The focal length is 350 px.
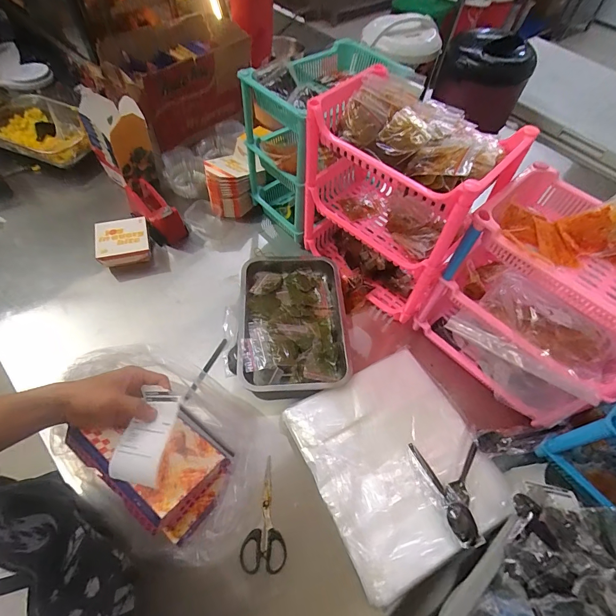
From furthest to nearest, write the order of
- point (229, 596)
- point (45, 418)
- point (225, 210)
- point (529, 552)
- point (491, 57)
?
point (491, 57)
point (225, 210)
point (229, 596)
point (529, 552)
point (45, 418)

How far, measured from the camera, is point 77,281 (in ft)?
2.616

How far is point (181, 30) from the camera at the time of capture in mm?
1119

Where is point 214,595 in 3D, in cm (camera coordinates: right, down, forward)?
(-16.2, 49.8, 61.3)

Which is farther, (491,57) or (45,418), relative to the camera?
(491,57)

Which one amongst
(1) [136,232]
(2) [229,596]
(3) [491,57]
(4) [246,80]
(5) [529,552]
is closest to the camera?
(5) [529,552]

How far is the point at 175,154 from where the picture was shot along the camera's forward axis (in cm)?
102.0

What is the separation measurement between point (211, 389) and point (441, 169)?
519 mm

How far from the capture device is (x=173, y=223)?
0.844 meters

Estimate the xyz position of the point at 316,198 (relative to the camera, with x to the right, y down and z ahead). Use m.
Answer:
(0.018, -0.221, 0.712)

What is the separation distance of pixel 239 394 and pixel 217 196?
0.495 meters

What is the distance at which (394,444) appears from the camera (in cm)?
60.6

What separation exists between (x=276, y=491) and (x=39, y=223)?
0.871m

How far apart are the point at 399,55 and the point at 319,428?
119.5cm

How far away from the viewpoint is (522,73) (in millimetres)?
1016

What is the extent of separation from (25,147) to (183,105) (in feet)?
1.385

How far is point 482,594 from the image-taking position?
1.482ft

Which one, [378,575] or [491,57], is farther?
[491,57]

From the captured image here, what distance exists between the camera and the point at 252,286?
0.769 m

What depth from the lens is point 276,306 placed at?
0.754 meters

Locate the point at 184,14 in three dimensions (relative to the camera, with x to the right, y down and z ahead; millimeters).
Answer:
(-364, -864, 1040)

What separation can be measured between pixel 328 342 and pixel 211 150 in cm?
67.5

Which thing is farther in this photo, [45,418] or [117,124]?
[117,124]
